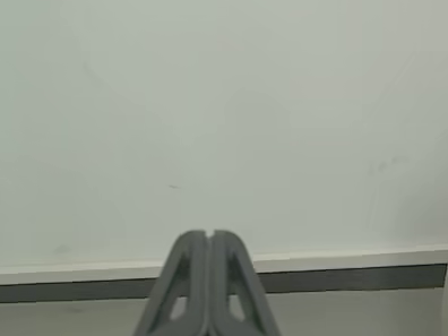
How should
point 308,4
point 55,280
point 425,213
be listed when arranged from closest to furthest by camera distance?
point 308,4 → point 425,213 → point 55,280

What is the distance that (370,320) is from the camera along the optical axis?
2.444 feet

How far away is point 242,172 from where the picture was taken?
0.74 metres

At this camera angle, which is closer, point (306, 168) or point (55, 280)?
point (306, 168)

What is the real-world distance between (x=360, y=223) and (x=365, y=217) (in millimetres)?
11

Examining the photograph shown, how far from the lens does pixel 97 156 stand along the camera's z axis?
0.76 meters

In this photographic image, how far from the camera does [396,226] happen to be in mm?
744

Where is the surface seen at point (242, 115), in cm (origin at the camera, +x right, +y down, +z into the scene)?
(2.1, -6.4, 70.0)

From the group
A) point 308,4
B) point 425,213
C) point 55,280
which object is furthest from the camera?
point 55,280

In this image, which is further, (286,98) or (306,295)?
(306,295)

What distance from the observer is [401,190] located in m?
0.72

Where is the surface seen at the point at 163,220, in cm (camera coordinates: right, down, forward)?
(-9.0, 7.5, 79.1)

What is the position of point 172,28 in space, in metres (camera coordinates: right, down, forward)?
(-0.062, -0.162, 0.662)

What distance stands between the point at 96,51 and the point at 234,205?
0.883 ft

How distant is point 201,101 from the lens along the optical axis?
699 mm

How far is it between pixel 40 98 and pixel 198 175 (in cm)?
22.8

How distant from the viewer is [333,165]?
71.5 cm

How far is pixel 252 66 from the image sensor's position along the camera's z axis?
66.9 centimetres

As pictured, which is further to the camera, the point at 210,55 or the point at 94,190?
the point at 94,190

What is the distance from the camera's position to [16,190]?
80.1cm

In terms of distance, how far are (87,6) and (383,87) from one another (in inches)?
14.13

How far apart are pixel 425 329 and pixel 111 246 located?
459 mm

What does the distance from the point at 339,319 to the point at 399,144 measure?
25.4 cm
